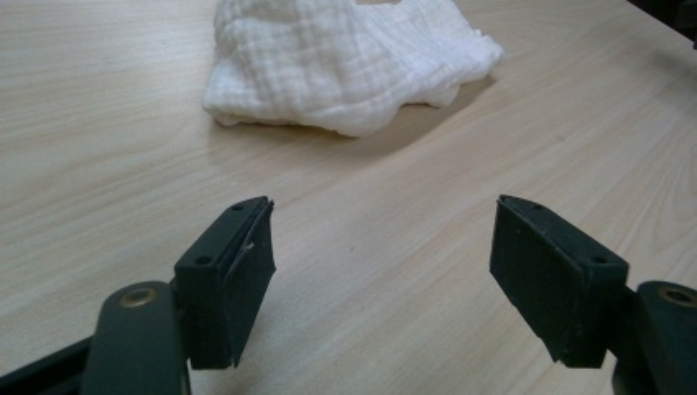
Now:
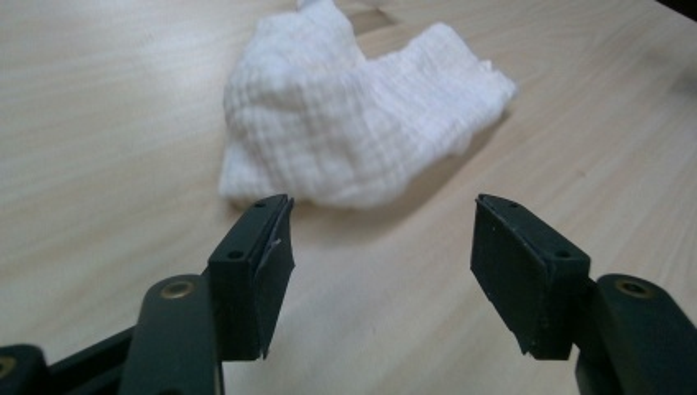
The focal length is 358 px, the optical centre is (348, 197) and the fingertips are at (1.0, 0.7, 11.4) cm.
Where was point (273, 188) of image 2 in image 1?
[259, 100]
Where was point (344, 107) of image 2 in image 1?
[336, 21]
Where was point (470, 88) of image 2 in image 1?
[460, 45]
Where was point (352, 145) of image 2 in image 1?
[341, 60]
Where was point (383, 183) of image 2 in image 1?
[370, 105]
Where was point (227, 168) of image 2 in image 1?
[214, 80]
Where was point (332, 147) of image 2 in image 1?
[322, 60]
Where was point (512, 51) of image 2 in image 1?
[500, 29]
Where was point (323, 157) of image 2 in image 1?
[311, 71]
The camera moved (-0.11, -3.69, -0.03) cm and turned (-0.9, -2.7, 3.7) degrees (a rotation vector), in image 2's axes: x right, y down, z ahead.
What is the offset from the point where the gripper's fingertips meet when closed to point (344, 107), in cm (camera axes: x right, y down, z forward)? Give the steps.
Same point in image 1: (336, 21)
Lens distortion: small
With the camera's turn undone = (336, 21) rotated by (0.9, 2.7, -3.7) degrees = (341, 15)
Shift in y = 15 - 107 = -92 px
Pixels from centre = 15 - 197 = -182 px
Depth = (focal length * move down - pixels from centre * move ahead) / shift = (358 * (-3.69) - (-182) * (-0.03)) / (-92) = (-1321.02 - 5.46) / (-92) = -1326.48 / (-92) = 14.4 cm
Right of the camera = (x - centre x) * depth / focal length = (344 - 348) * 14.4 / 358 = -0.2 cm
Down from the camera = (y - centre y) * depth / focal length = (107 - 197) * 14.4 / 358 = -3.6 cm
From the fingertips = (right, down, depth) - fingertips = (-0.2, -3.6, 14.4) - (1.0, 0.7, 11.4) = (-1.2, -4.3, 3.0) cm
Is that point where the fingertips would close? no
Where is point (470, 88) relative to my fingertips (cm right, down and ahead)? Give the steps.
Same point in image 1: (460, 45)
Lens distortion: small
With the camera's turn undone = (460, 45) rotated by (0.9, 2.7, -3.7) degrees = (469, 28)
Shift in y = 28 - 88 = -60 px
Pixels from centre = 28 - 197 = -169 px
Depth = (focal length * move down - pixels from centre * move ahead) / shift = (358 * (-3.69) - (-169) * (-0.03)) / (-60) = (-1321.02 - 5.07) / (-60) = -1326.09 / (-60) = 22.1 cm
Right of the camera = (x - centre x) * depth / focal length = (470 - 348) * 22.1 / 358 = 7.5 cm
Down from the camera = (y - centre y) * depth / focal length = (88 - 197) * 22.1 / 358 = -6.7 cm
From the fingertips = (right, down, depth) - fingertips = (7.5, -6.7, 22.1) - (1.0, 0.7, 11.4) = (6.5, -7.4, 10.7) cm
Is that point where the fingertips would close? no
